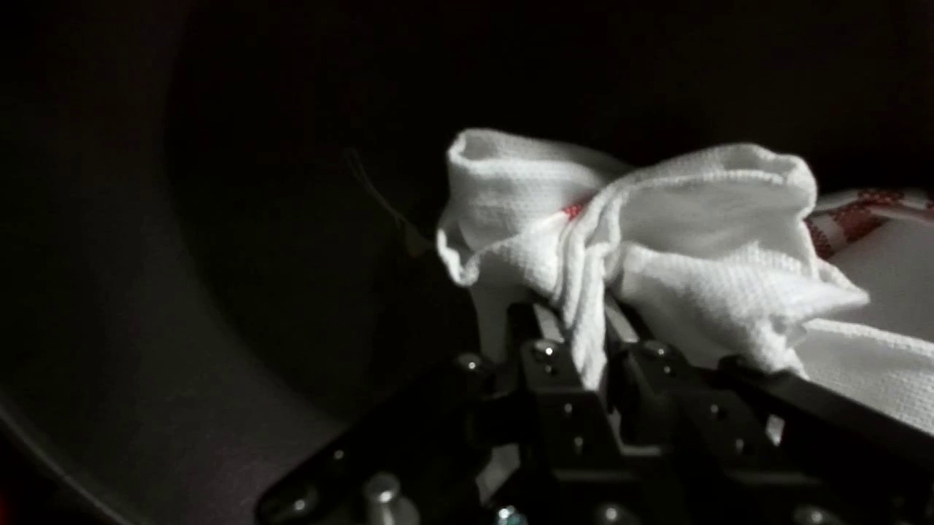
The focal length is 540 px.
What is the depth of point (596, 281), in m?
0.147
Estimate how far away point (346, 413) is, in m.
0.231
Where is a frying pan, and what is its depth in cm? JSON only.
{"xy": [225, 316], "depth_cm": 20.1}
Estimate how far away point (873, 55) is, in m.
0.145
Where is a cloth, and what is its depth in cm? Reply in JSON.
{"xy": [679, 234], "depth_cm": 15.3}
